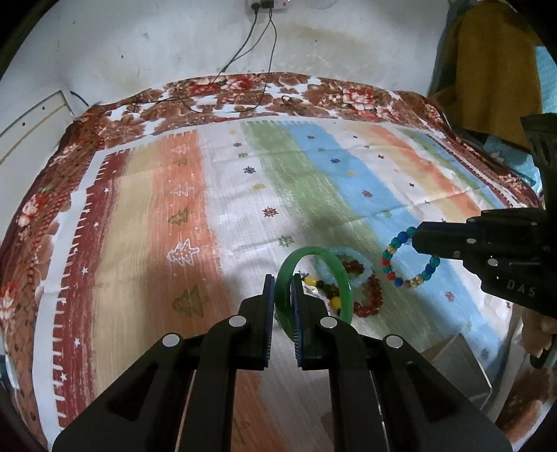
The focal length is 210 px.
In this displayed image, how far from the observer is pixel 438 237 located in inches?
4.79

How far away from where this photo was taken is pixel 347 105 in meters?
0.764

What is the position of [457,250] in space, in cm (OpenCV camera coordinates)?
(11.9, 1.4, 10.8)

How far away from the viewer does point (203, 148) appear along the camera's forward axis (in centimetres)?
42.3

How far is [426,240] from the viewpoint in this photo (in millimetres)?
130

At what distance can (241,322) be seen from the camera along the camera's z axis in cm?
7.7

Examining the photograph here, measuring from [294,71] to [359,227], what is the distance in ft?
2.914

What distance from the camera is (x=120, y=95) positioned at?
605 mm

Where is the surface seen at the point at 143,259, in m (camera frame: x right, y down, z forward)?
(-0.180, 0.038, 0.234)

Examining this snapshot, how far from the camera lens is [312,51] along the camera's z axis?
735mm

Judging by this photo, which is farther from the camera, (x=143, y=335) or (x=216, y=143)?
(x=216, y=143)

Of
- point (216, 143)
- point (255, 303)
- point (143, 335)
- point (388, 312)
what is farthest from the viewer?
point (216, 143)

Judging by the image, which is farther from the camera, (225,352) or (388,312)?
(388,312)

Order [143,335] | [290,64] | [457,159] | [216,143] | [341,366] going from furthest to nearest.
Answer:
[290,64]
[457,159]
[216,143]
[143,335]
[341,366]

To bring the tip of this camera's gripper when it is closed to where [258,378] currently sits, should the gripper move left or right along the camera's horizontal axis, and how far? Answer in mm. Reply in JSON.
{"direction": "left", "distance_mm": 21}

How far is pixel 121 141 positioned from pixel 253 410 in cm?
67.6

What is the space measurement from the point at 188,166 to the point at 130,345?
32.9cm

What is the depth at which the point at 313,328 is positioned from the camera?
0.251ft

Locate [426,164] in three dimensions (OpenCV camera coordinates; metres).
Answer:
(0.437, -0.197, 0.517)

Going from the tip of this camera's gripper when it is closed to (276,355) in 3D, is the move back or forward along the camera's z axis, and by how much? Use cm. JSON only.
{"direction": "forward", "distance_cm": 4.9}

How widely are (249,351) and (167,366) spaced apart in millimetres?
30

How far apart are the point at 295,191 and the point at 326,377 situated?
280 mm

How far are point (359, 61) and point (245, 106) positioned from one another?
722 mm

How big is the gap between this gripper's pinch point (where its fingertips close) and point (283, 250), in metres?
0.140

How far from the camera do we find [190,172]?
363mm

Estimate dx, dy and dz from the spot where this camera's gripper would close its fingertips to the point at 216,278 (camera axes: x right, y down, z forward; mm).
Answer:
(-74, 21, 102)
